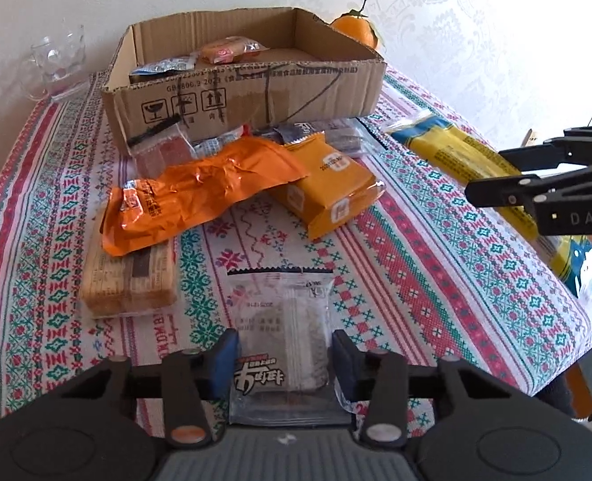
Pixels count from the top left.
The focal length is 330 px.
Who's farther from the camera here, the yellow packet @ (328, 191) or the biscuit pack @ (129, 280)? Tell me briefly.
It's the yellow packet.

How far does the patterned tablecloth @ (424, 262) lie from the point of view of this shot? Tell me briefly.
Depth: 208mm.

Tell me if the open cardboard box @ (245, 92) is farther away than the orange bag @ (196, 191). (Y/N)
Y

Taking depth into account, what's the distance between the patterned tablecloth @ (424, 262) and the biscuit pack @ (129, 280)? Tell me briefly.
It comes to 181mm.

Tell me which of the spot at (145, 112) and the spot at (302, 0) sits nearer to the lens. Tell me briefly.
That's the spot at (145, 112).

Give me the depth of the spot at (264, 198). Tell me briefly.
It's about 234mm away.

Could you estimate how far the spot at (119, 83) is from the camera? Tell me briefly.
It's about 260mm away.

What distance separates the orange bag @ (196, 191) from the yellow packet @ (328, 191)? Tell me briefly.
About 80mm.

